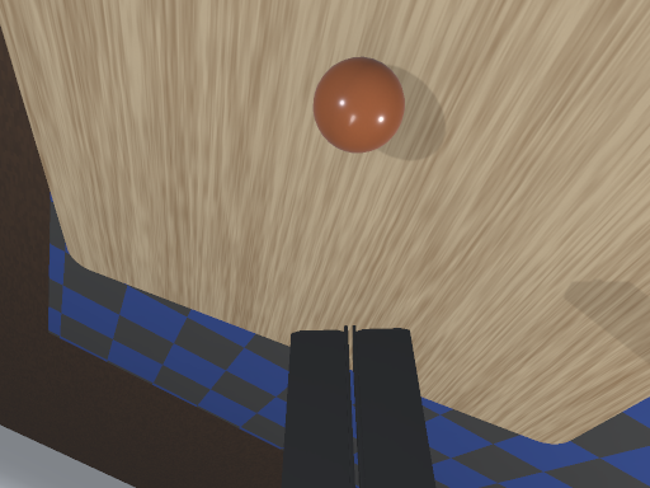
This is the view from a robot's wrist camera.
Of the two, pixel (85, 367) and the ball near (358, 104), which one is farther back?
pixel (85, 367)
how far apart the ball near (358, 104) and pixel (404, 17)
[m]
~0.045m
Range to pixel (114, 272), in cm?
~37.3cm
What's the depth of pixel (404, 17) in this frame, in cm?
~18.0cm
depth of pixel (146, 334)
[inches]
~17.2in
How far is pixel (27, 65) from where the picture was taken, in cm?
~25.1cm
